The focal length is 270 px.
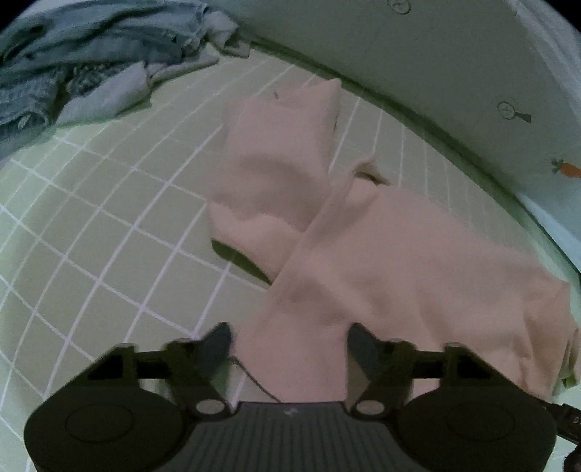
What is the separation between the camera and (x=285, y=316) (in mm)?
170

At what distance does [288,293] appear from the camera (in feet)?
0.563

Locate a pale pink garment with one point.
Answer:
(399,254)

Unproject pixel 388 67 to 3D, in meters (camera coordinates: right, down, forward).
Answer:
(0.139, -0.279, 0.285)

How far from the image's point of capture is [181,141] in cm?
21.4

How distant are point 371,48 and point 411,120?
0.132 m

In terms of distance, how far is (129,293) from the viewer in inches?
5.95

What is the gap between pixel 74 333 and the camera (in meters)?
0.129

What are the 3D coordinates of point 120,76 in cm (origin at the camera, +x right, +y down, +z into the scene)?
(-18.6, -20.8, 19.8)

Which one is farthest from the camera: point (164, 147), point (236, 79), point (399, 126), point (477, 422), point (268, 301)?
point (399, 126)

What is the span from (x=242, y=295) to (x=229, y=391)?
0.062 metres

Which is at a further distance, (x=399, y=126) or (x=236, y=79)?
(x=399, y=126)

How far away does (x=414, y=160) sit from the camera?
298 mm

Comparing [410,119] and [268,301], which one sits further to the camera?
[410,119]

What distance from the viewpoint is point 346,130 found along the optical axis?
0.282 metres

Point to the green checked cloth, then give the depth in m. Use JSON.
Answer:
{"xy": [109, 218], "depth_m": 0.167}

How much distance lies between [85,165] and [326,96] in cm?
25.0

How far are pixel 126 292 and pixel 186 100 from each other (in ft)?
0.718

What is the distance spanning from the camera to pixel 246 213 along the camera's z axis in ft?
0.608
